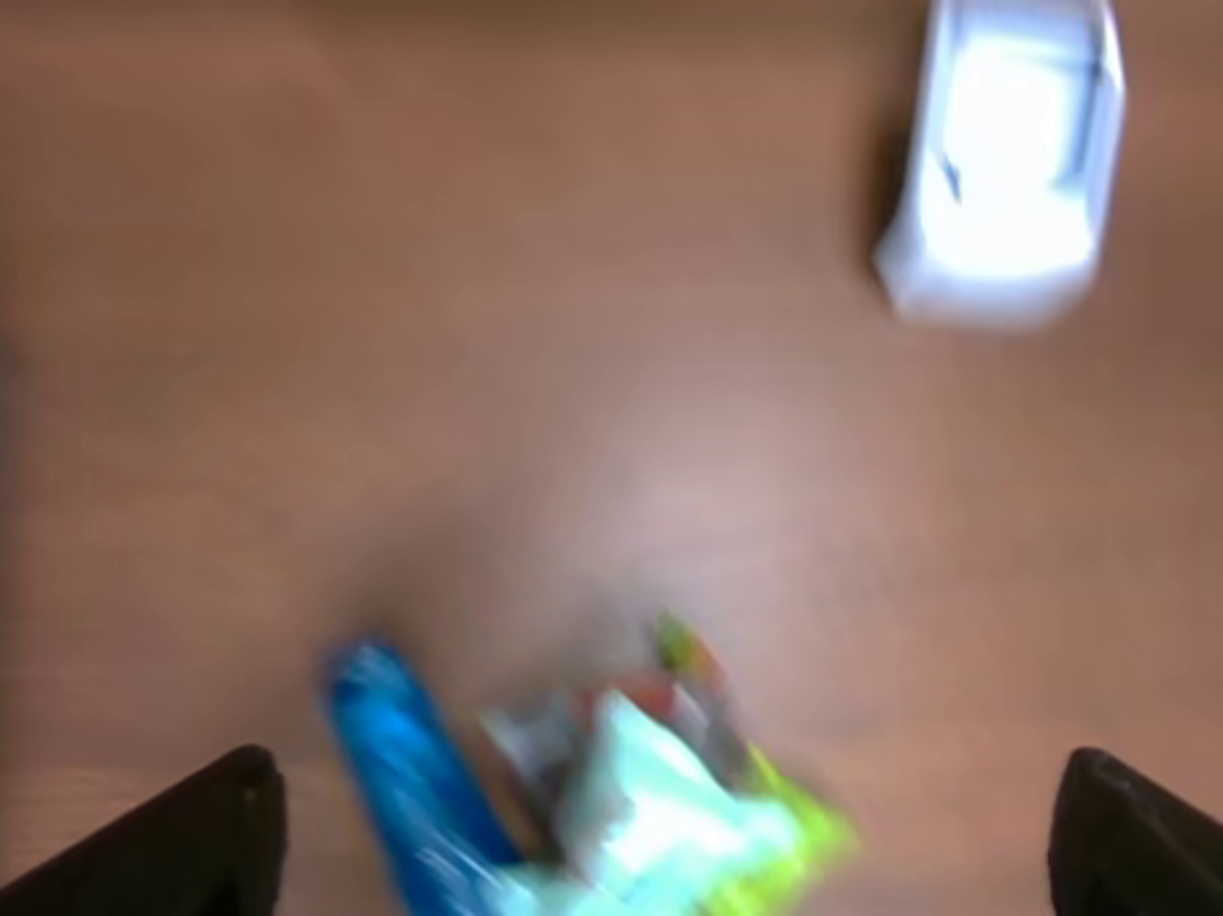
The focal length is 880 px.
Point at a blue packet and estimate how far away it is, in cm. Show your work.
Pixel: (440, 831)
Edge pixels: (379, 833), (479, 786)
Span in the image = √((479 - 379)² + (833 - 786)²) = 110 px
Physical span ≈ 4.4 cm
Distance = focal length · physical span / span in the image = 880 · 4.4 / 110 = 35.2 cm
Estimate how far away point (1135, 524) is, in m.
0.456
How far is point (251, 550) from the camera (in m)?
0.403
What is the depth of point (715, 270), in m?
0.449
